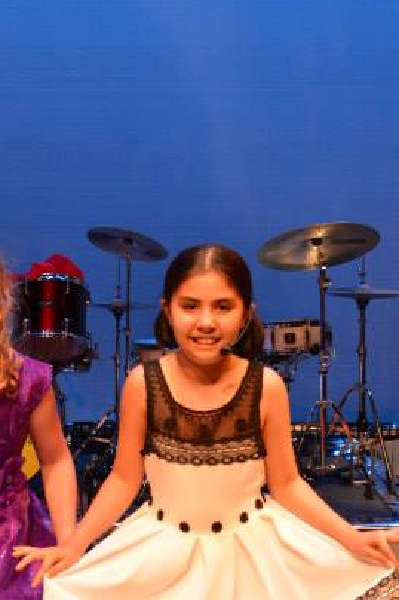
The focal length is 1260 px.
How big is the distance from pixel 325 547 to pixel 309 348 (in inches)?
140

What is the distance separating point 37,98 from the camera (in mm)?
6901

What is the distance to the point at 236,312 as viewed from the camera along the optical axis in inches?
92.5

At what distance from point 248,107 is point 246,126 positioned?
11 centimetres

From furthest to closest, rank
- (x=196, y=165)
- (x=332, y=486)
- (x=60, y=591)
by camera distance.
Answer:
(x=196, y=165)
(x=332, y=486)
(x=60, y=591)

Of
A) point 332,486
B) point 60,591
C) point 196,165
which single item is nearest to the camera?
point 60,591

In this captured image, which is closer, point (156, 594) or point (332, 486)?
point (156, 594)

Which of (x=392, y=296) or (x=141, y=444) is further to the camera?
(x=392, y=296)

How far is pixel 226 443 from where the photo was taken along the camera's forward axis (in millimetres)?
2415

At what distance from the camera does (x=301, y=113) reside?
6.92m

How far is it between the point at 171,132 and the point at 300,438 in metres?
1.85

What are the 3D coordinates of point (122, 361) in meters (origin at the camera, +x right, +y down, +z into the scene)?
(-0.42, 0.34, 6.86)

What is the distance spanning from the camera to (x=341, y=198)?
6948 mm

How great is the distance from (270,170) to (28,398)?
4.55 metres

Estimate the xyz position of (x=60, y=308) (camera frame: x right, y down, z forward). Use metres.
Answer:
(-0.67, 0.04, 5.99)

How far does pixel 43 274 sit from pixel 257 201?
4.72 feet

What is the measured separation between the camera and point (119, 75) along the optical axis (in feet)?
22.6

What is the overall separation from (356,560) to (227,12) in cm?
494

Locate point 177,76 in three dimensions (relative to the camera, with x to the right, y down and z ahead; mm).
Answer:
(-123, -1231, 6885)

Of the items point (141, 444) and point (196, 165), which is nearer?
point (141, 444)

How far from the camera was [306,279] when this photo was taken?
7.01 meters

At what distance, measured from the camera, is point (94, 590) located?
2259mm

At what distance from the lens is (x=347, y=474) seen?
20.1ft
